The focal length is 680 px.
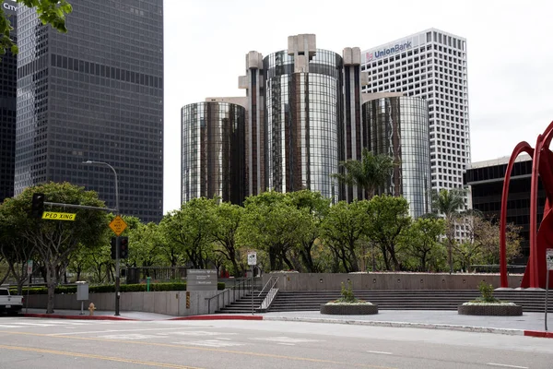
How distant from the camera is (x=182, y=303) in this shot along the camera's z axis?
37344 mm

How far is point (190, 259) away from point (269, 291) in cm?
3698

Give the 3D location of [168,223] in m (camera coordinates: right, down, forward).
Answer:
(-11.04, 3.99, 69.31)

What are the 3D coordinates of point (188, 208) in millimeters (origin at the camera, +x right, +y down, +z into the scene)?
(-9275, 2477, 71625)

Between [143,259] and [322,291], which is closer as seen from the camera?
[322,291]

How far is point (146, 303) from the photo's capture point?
134ft

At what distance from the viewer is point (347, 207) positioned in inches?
2621

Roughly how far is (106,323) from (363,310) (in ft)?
39.4

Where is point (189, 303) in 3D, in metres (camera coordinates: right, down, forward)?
(-4.76, 6.47, 37.16)

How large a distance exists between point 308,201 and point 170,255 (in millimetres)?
16467

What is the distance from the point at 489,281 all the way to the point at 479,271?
100 feet

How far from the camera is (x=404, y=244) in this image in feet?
236

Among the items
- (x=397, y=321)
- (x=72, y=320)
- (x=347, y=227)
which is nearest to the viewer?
(x=397, y=321)

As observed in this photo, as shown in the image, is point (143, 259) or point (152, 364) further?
point (143, 259)

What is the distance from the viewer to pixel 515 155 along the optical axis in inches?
1642

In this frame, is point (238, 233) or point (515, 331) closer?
point (515, 331)

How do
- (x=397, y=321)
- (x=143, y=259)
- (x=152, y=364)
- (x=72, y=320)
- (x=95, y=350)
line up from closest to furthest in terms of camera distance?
(x=152, y=364) → (x=95, y=350) → (x=397, y=321) → (x=72, y=320) → (x=143, y=259)

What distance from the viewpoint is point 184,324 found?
2967 cm

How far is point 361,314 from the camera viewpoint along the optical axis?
32719mm

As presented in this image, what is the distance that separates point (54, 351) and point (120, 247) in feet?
74.2

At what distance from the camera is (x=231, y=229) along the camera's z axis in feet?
235

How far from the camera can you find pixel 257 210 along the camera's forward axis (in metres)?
61.4

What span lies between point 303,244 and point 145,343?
4781 centimetres
